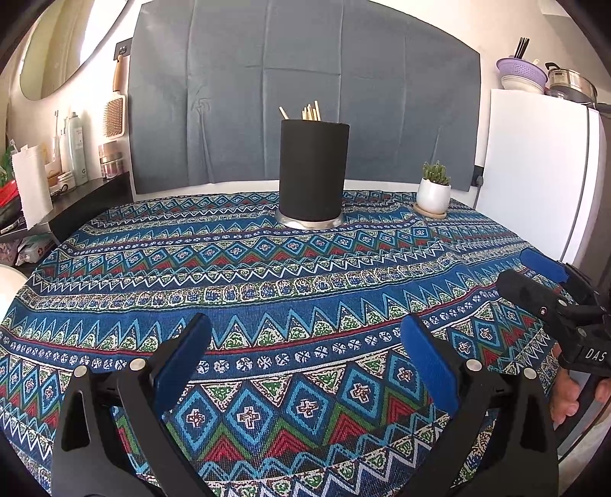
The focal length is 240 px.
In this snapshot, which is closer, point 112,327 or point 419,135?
point 112,327

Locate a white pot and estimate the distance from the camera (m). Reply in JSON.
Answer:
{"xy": [434, 193], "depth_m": 0.436}

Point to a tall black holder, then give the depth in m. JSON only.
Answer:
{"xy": [314, 172], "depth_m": 0.326}

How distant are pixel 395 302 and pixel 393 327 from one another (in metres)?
0.035

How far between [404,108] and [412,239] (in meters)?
0.480

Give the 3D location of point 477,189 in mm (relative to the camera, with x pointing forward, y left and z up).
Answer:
(768, -724, 253)

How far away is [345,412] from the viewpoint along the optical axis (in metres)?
0.121

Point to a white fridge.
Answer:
[535,172]

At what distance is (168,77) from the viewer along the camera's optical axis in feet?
1.337

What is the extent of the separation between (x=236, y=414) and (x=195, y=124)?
2.011 feet

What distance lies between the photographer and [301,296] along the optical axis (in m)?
0.222

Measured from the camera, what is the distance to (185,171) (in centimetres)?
54.7

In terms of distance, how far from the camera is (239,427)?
0.354 ft

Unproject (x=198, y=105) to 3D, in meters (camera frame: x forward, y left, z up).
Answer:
(0.470, 0.268, 0.363)

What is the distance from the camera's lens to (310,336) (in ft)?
0.590

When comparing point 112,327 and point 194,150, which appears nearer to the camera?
point 112,327

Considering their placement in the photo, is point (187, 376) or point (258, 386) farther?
point (258, 386)

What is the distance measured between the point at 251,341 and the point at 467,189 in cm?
96.2

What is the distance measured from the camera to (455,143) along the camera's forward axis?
65.7cm

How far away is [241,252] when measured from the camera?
289mm

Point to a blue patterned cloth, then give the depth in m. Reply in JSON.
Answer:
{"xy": [267, 275], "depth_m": 0.250}
